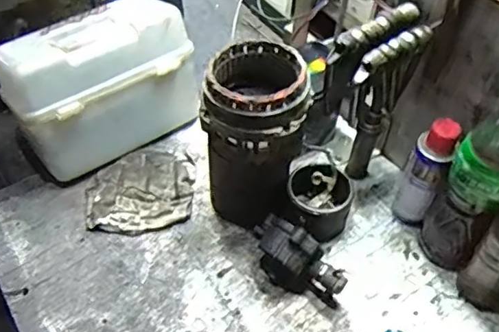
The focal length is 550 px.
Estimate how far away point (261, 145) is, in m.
0.66
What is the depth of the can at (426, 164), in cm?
71.6
